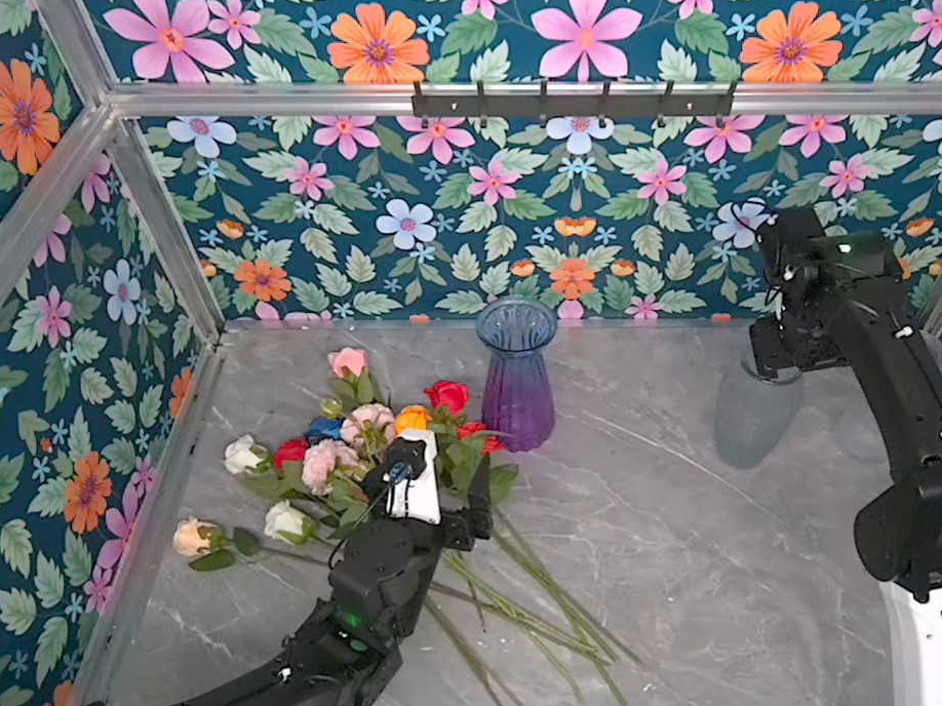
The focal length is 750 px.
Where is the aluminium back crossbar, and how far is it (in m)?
(582, 103), 0.938 m
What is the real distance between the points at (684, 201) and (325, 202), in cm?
51.9
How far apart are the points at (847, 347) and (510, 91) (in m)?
0.531
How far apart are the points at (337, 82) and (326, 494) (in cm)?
52.2
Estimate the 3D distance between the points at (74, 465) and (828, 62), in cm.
104.9
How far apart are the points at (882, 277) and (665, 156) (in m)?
0.453
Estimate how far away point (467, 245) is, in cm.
114.9
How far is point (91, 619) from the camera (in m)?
0.951
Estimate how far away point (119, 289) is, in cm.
102.1
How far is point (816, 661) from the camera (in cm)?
88.1
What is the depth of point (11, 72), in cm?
80.6
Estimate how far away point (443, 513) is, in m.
0.723
